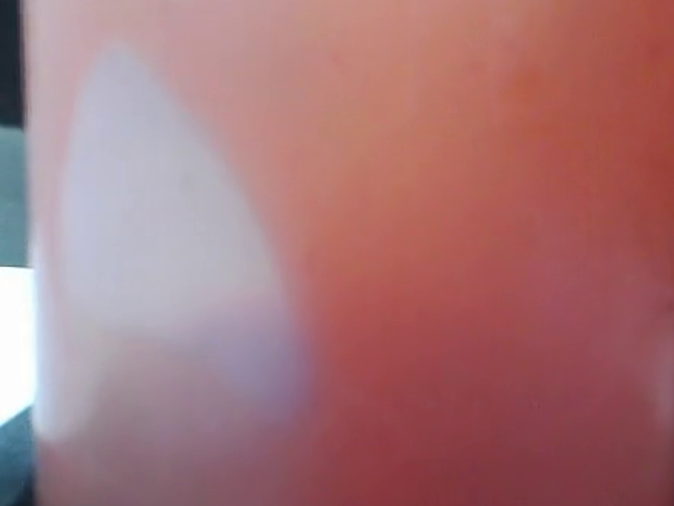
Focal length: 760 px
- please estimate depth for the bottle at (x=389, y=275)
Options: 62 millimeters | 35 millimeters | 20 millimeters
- 62 millimeters
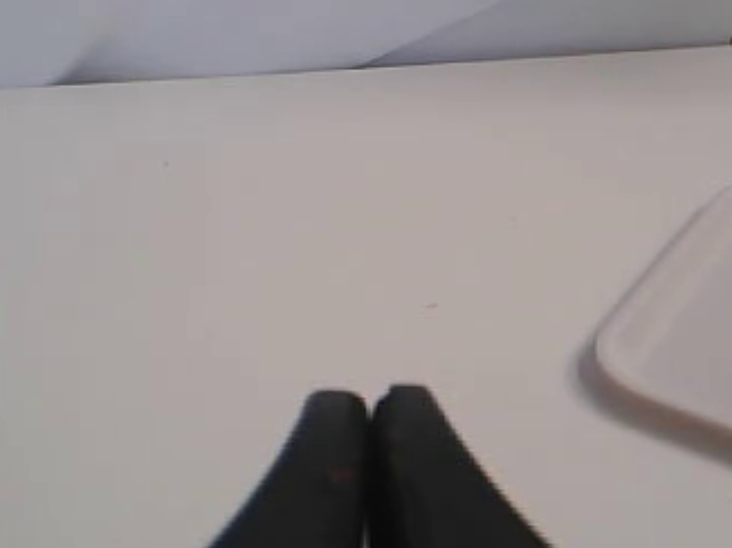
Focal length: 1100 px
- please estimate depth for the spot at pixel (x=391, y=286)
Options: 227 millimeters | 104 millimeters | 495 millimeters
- 495 millimeters
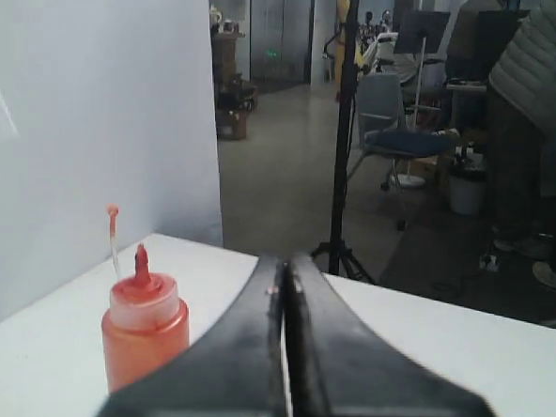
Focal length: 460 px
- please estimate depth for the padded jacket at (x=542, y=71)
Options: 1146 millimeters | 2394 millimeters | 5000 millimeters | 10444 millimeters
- 2394 millimeters
